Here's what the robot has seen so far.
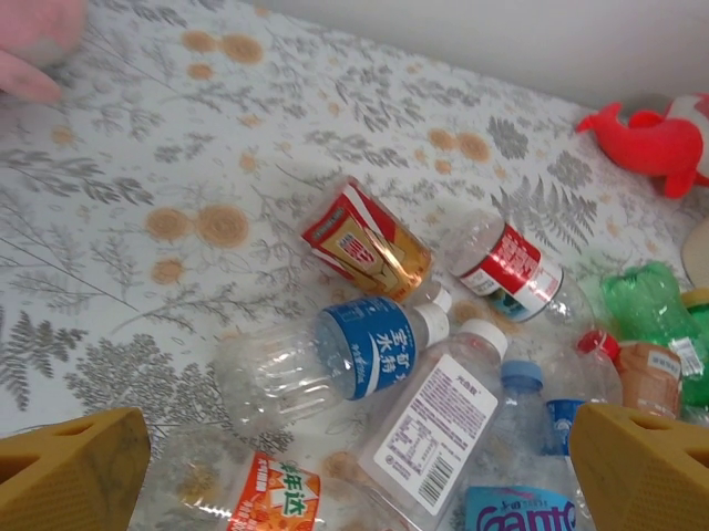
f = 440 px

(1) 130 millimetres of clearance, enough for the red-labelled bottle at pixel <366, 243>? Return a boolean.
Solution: True
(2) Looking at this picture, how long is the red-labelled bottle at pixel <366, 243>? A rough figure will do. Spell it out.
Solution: One hundred thirteen millimetres
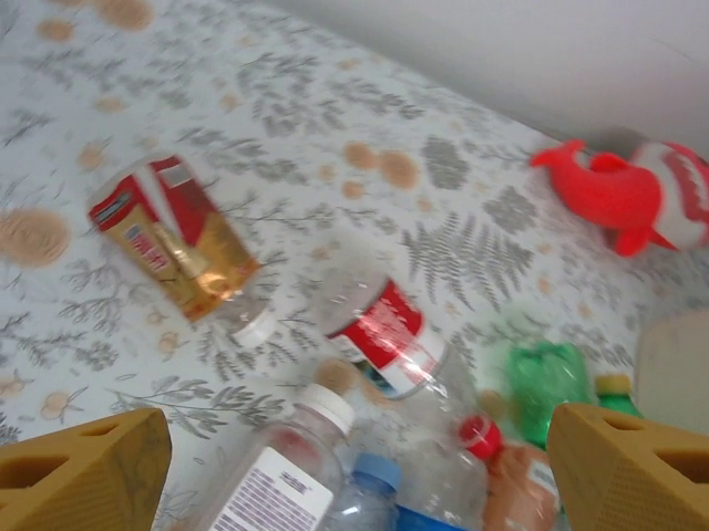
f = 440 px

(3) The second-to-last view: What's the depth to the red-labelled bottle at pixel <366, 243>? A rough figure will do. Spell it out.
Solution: Three hundred eleven millimetres
